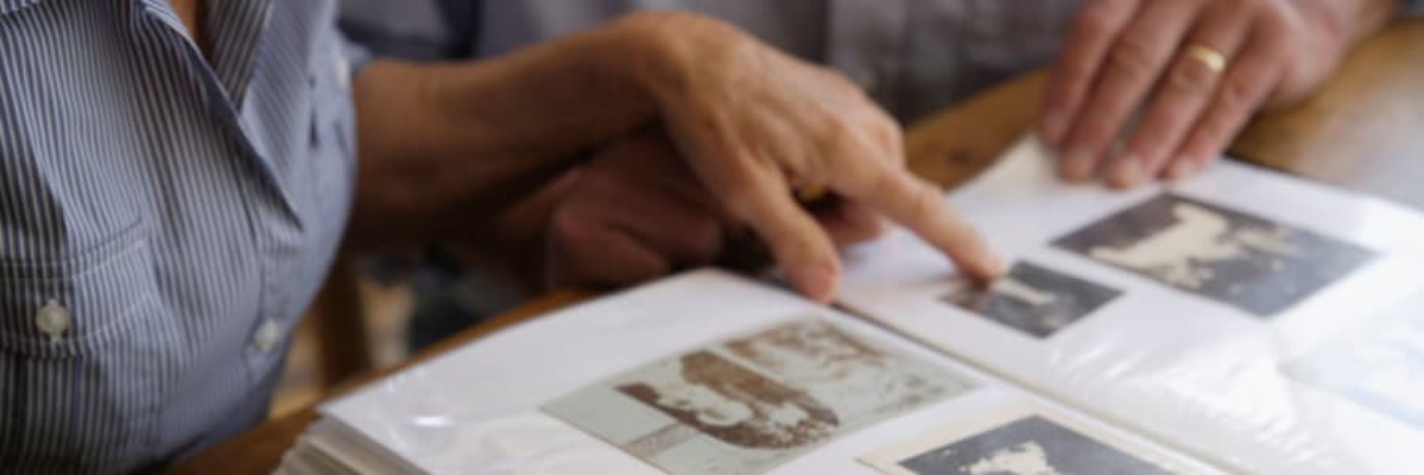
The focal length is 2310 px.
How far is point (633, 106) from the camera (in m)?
0.928
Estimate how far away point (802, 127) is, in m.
0.879
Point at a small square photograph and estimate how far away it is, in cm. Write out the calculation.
Position in the image: (1219, 254)
Edges: (1054, 241), (1364, 263)
Size in pixels = √((1364 − 1054)² + (263 − 241)²) = 311 px
Actual size ≈ 11.5 cm
Depth = focal length × actual size ÷ size in pixels = 2310 × 11.5 ÷ 311 = 85.4 cm
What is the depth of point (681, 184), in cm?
91.3
